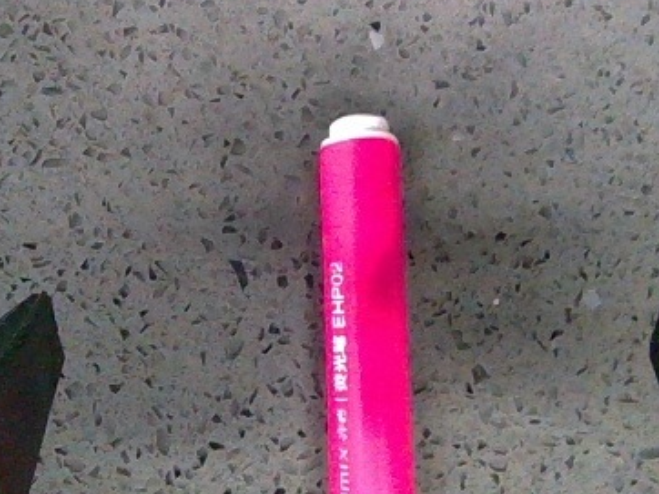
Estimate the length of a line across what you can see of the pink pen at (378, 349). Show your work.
Actual span ≈ 1.4 cm
Opposite edges: (327, 351), (408, 348)
Apparent span = √((408 − 327)² + (351 − 348)²) = 81 px
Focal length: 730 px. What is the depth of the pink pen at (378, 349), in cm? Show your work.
Distance from the camera = focal length × actual span ÷ apparent span = 730 × 1.4 ÷ 81 = 12.6 cm
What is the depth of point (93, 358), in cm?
13.1
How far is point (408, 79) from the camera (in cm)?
14.9
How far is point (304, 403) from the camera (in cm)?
13.2
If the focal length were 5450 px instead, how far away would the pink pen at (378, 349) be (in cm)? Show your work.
Distance from the camera = focal length × actual span ÷ apparent span = 5450 × 1.4 ÷ 81 = 94.2 cm
